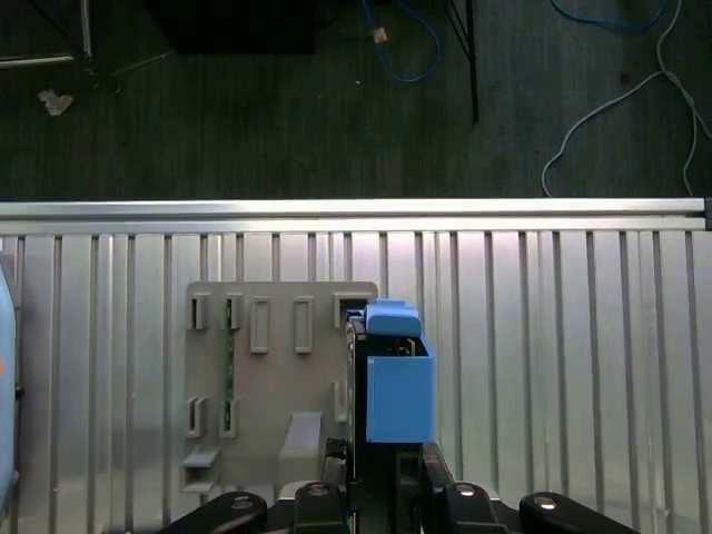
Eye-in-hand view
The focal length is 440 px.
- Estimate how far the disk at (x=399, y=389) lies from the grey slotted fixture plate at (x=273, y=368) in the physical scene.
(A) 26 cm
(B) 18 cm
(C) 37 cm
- (C) 37 cm
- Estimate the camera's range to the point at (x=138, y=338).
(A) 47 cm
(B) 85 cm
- (A) 47 cm
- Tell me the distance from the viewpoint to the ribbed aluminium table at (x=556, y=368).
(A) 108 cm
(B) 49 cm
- (B) 49 cm
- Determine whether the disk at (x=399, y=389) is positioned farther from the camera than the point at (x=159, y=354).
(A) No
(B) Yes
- (A) No
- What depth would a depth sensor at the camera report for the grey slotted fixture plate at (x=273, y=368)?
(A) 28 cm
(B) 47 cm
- (B) 47 cm
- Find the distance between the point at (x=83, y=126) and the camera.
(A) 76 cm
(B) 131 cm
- (B) 131 cm
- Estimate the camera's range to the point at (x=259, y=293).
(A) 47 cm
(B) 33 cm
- (A) 47 cm
